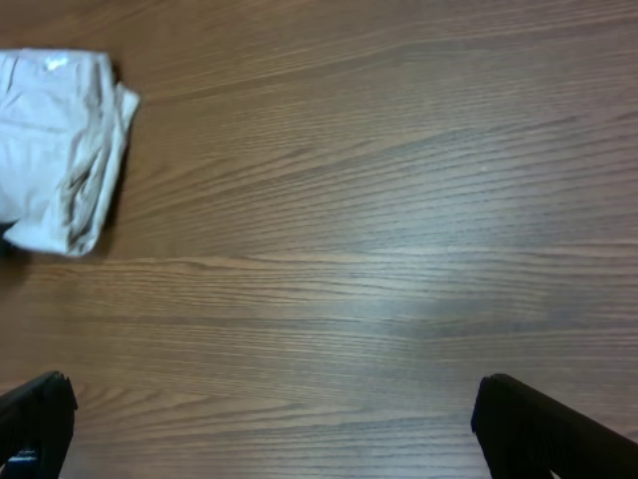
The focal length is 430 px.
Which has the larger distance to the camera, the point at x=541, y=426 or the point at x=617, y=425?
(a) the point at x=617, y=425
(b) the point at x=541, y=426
(a)
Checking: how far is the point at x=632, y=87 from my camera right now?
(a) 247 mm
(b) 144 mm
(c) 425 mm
(c)
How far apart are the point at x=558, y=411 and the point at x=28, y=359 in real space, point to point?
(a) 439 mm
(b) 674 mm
(b)
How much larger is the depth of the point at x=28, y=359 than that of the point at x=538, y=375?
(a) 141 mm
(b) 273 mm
(a)
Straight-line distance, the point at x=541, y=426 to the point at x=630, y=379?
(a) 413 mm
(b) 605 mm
(a)
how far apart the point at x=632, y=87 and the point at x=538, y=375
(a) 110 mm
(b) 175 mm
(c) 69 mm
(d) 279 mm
(d)
